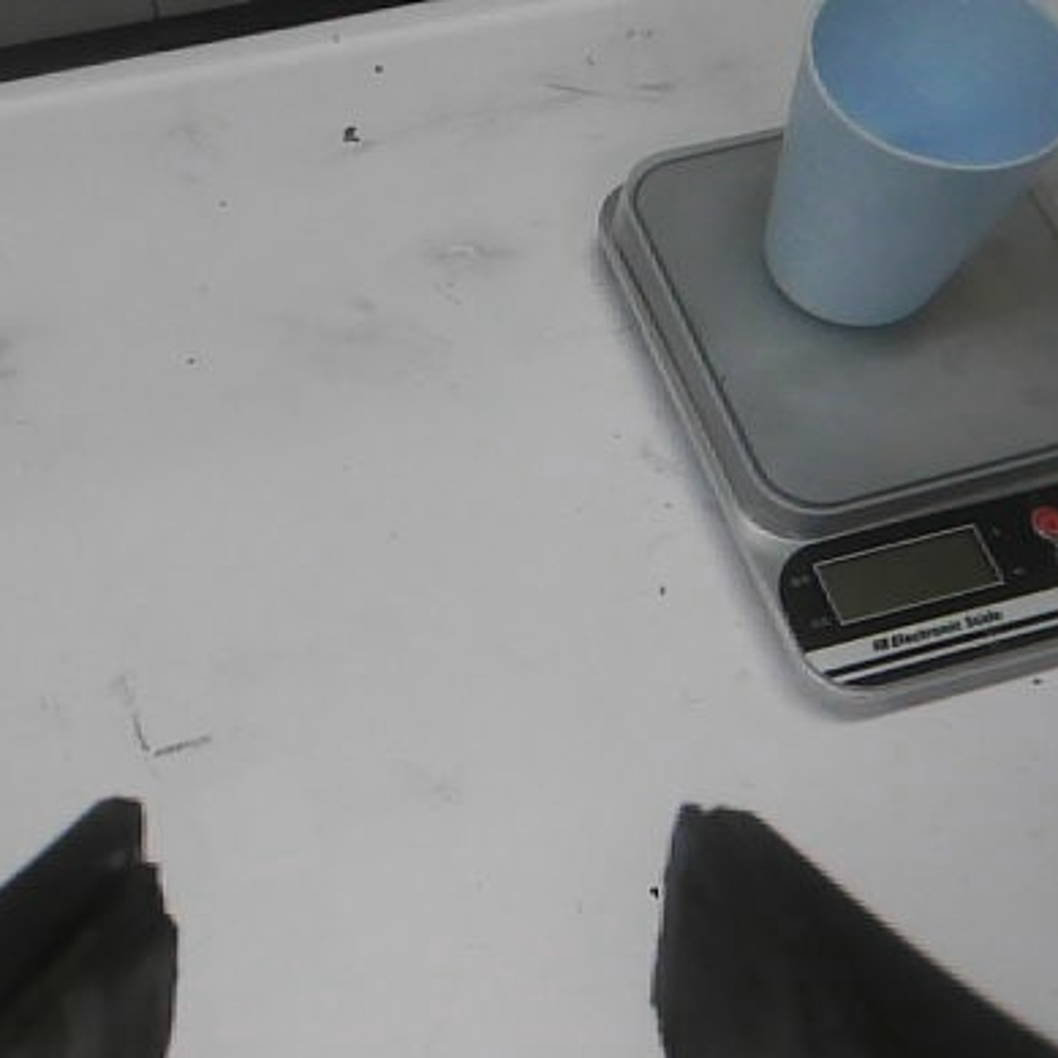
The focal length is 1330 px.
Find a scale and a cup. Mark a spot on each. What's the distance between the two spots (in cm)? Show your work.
Scale: at (958, 496), depth ≈ 41.2 cm
Cup: at (934, 107), depth ≈ 39.9 cm
Offset across the image ≈ 11.5 cm
Depth offset = 41.2 - 39.9 = 1.3 cm
Total distance = √(offset across the image² + depth offset²) = √(11.5² + 1.3²) = 11.6 cm
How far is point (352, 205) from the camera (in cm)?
48.7
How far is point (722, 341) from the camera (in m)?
0.42
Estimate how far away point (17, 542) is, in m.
0.42
